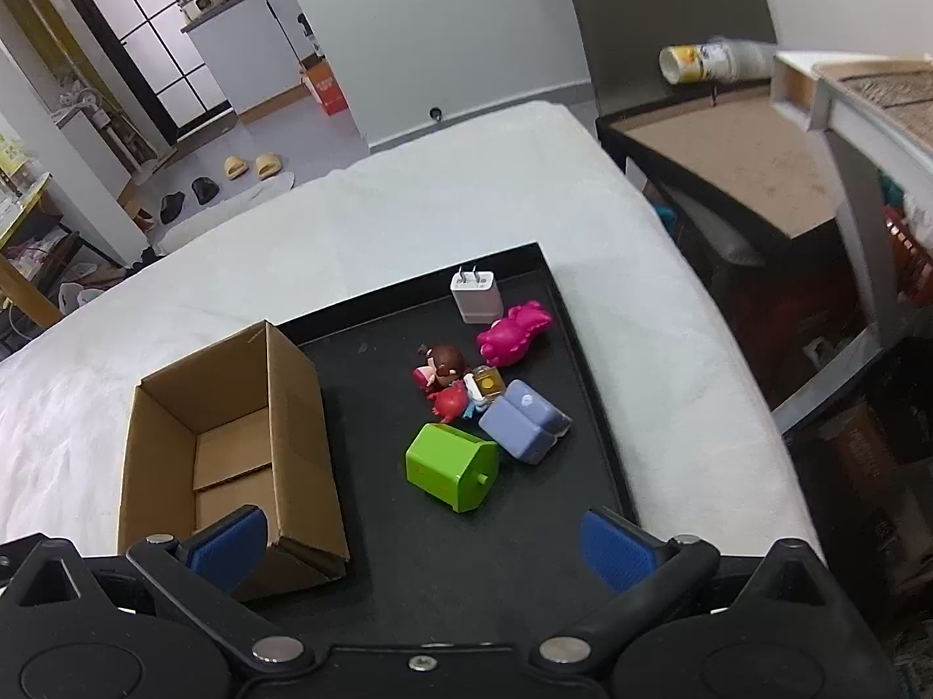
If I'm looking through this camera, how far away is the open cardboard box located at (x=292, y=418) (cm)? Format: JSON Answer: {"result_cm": 33.5}
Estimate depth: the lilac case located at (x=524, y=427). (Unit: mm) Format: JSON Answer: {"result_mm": 313}
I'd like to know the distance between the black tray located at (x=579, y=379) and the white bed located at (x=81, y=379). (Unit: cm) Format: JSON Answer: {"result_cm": 73.4}
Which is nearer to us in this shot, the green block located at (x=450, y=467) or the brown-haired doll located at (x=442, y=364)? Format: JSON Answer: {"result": "green block"}
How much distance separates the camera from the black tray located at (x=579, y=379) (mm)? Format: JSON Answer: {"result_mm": 361}
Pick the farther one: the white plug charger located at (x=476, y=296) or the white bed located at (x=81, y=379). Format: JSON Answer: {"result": "white bed"}
